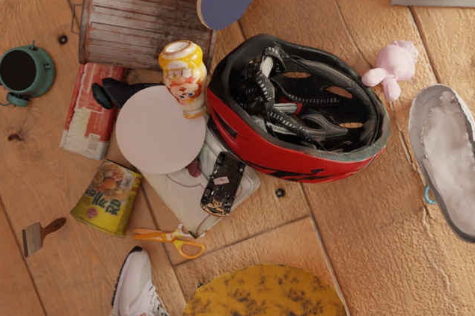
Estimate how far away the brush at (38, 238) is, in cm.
111.6
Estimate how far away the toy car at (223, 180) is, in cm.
100.9
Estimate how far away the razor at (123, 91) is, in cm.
110.0
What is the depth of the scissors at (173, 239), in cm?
114.5
